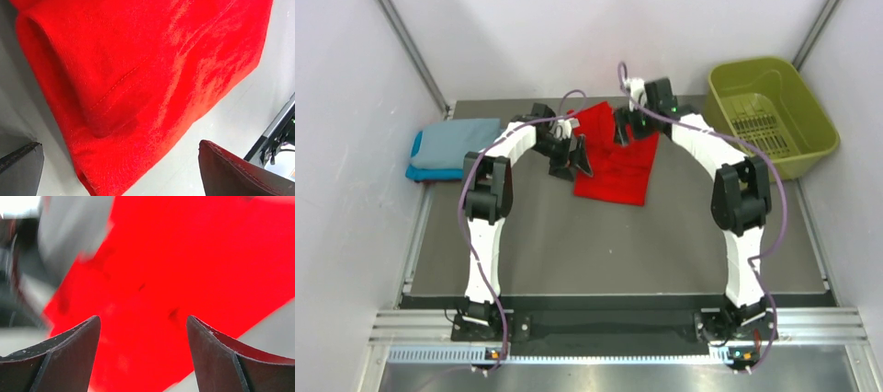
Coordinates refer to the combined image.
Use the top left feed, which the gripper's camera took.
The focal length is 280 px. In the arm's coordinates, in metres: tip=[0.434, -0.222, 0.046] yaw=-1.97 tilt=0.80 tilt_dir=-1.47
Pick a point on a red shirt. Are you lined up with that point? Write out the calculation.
Red shirt: at (169, 42)
Spot straight below the gripper: (113, 144)
Gap right in the picture ~ 0.029 m
Gap up in the picture ~ 0.053 m
Picture right, in the arm's axes = (cos(yaw), sin(yaw)) = (cos(-1.97), sin(-1.97)) = (-0.389, -0.921)
Picture up, in the arm's axes = (-sin(yaw), cos(yaw)) = (0.921, -0.389)
Move = gap right * picture right + gap up * picture up = 0.029 * (-0.389, -0.921) + 0.053 * (0.921, -0.389) = (0.038, -0.047) m
Target = tip + move = (0.434, -0.222) + (0.038, -0.047) = (0.472, -0.269) m
Length of the move = sqrt(0.038**2 + (-0.047)**2) = 0.060 m
Lined up (within 0.02 m)? 0.060 >= 0.02, so no
